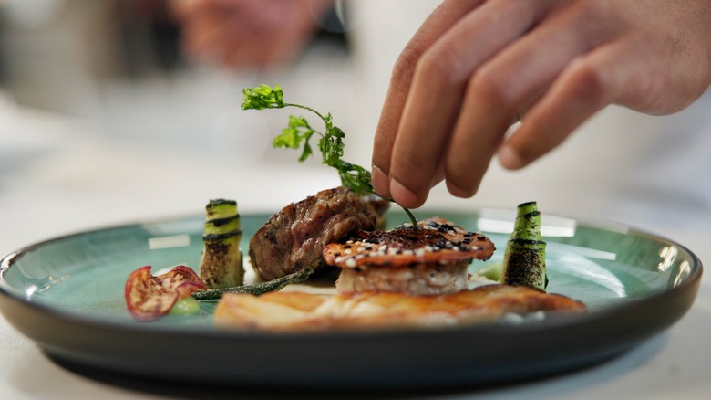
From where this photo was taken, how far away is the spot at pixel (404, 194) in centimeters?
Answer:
40.3 centimeters
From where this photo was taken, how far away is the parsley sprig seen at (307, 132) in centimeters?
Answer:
44.8 centimeters
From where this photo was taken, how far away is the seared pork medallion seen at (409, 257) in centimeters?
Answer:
38.3 centimeters
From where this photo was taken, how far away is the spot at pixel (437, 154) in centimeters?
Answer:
39.3 centimeters
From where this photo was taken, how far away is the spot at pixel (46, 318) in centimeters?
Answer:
33.2 centimeters
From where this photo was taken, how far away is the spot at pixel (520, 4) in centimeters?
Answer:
38.5 centimeters
